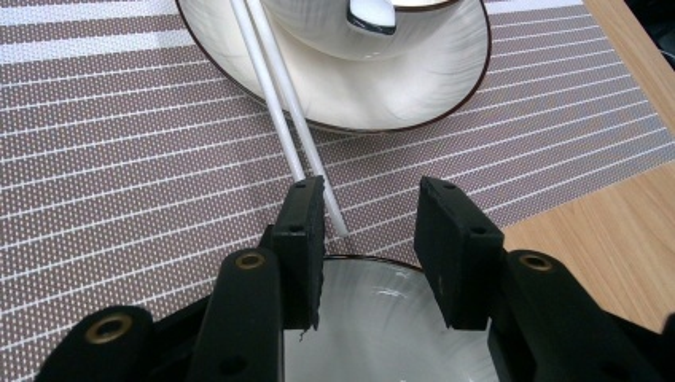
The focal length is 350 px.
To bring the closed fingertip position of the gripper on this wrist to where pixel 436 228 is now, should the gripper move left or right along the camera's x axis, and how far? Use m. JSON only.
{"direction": "right", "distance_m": 0.017}

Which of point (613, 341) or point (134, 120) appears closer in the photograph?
point (613, 341)

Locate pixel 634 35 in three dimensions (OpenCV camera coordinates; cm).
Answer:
(26.5, -13.7, 30.6)

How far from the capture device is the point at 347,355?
0.466ft

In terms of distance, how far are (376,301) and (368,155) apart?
84mm

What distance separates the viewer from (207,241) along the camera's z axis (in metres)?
0.16

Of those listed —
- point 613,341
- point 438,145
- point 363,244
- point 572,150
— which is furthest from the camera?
point 572,150

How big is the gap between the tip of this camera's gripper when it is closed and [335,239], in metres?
0.06

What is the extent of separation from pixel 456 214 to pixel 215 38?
0.15 meters

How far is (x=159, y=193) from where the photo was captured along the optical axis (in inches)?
6.28

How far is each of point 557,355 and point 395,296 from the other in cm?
9.3

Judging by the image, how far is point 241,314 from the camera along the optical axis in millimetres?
57

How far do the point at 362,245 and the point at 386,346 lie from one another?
0.05 m

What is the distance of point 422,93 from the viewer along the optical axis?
205 millimetres

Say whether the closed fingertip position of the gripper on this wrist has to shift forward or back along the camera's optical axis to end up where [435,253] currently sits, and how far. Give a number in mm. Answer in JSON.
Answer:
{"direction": "back", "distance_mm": 22}

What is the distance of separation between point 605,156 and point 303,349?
0.24 meters

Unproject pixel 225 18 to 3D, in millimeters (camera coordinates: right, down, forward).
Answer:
(-60, -93, 187)

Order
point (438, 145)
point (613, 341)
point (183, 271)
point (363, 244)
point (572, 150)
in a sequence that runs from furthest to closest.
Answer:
point (572, 150) → point (438, 145) → point (363, 244) → point (183, 271) → point (613, 341)

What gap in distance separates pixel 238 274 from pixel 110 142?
0.441 ft

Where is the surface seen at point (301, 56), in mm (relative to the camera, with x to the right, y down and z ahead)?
(-20, -76, 197)

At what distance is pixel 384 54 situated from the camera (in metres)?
0.17

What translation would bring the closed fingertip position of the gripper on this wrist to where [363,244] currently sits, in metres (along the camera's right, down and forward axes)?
(0.005, 0.021, 0.063)

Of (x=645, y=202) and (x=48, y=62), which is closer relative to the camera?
(x=48, y=62)

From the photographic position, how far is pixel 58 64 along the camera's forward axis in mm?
168

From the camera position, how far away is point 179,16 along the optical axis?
0.638ft

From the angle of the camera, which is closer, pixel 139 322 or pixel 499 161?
pixel 139 322

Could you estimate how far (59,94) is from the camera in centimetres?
16.3
